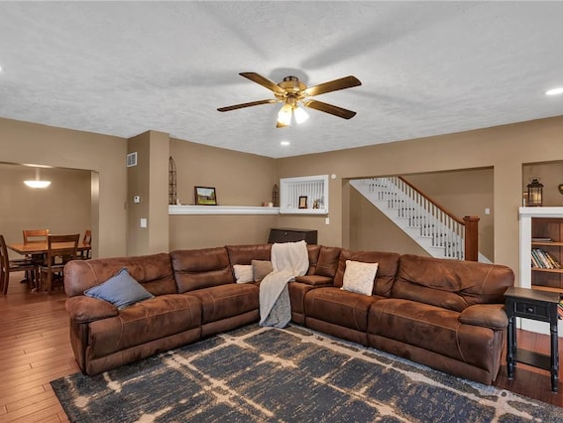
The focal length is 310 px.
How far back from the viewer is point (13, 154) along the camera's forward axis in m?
4.10

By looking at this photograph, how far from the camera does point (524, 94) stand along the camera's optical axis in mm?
3032

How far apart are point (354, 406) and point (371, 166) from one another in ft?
12.9

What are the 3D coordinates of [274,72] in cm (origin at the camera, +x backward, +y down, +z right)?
(-262, -115, -6)

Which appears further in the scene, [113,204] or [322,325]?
[113,204]

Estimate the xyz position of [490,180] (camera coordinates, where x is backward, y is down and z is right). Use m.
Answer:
(-6.69, -0.67, 4.49)

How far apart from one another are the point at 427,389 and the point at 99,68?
3.74 meters

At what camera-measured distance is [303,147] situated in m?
5.70

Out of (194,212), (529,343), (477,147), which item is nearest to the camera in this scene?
(529,343)

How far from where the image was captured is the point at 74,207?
326 inches

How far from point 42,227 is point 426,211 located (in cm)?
904

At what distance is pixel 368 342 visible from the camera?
10.9 feet

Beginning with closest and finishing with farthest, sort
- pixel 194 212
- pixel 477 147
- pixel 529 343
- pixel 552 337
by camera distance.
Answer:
1. pixel 552 337
2. pixel 529 343
3. pixel 477 147
4. pixel 194 212

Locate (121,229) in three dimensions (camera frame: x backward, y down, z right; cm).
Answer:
(-508, 29, -255)

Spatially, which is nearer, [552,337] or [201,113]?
[552,337]

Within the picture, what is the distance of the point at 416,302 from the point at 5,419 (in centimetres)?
361

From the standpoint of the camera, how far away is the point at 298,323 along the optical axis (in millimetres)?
4012

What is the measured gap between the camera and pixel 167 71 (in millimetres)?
2660

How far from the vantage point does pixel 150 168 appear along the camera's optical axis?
460 cm

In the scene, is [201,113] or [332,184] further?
[332,184]

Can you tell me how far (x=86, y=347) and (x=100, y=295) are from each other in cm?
53

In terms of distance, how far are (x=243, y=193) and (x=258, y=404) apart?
4.39m

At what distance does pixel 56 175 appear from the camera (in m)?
7.92
